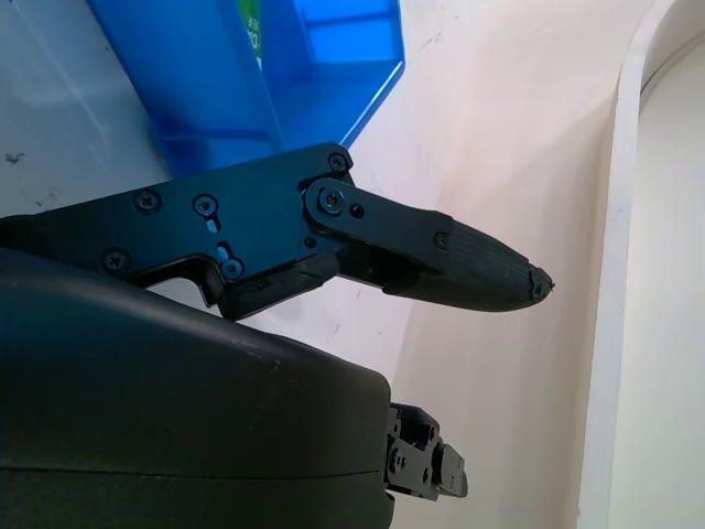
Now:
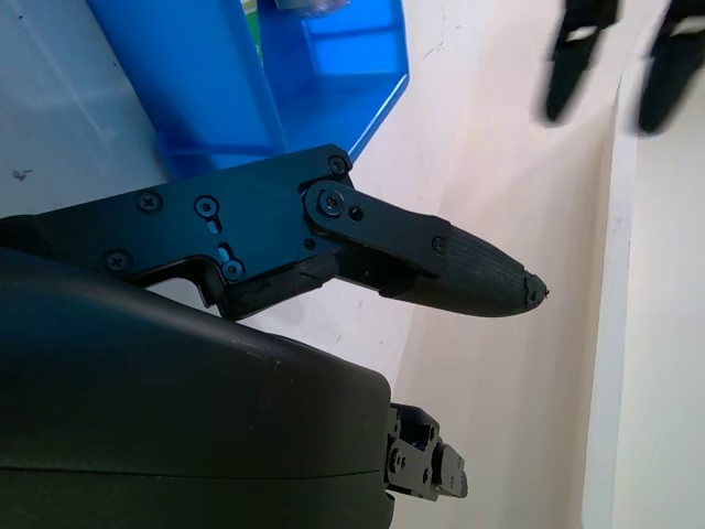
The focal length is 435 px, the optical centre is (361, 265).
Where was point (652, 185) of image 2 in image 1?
[652, 176]
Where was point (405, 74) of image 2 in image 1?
[401, 61]
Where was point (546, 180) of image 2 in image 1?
[546, 172]
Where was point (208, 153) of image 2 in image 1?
[202, 139]
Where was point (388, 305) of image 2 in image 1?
[387, 299]
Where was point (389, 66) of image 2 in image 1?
[384, 53]
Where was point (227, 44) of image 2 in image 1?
[218, 27]
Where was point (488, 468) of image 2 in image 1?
[488, 460]
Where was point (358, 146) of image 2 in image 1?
[351, 134]
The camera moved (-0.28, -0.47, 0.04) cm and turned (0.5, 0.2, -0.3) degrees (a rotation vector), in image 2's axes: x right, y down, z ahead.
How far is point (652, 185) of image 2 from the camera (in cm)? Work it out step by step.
Match in image 1: (652, 176)
Lens distortion: small
With the camera's turn undone = (652, 176) rotated by (-0.5, -0.2, 0.3) degrees = (650, 182)
Disparity in y = 182 - 185 = -3 px, too small to triangulate
Estimated depth ≈ 62.7 cm
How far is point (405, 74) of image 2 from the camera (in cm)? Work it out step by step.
Match in image 1: (401, 61)
Lens distortion: small
With the camera's turn undone = (401, 61) rotated by (-0.5, -0.2, 0.3) degrees = (400, 66)
Disparity in y = 66 - 74 = -8 px, too small to triangulate
Estimated depth ≈ 27.4 cm
